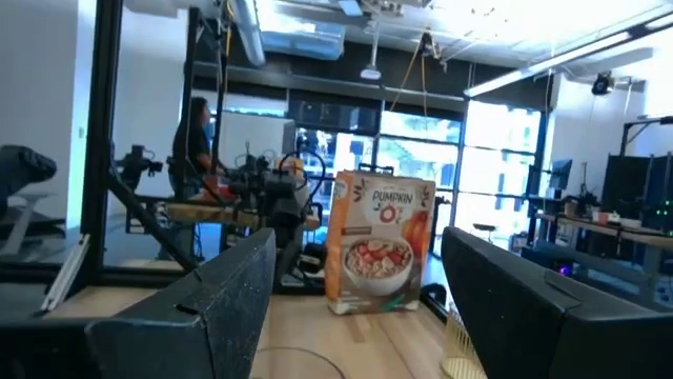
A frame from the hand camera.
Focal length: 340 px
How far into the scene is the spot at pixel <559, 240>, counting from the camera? 11.3 ft
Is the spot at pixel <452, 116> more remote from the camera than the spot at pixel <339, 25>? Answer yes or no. yes
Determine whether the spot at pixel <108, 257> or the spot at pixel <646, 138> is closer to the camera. the spot at pixel <108, 257>
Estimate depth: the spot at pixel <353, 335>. 2.0 ft
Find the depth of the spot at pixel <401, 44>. 15.1 ft
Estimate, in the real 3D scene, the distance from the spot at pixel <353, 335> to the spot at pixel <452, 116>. 16.0 ft
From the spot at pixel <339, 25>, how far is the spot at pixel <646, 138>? 12.8 ft
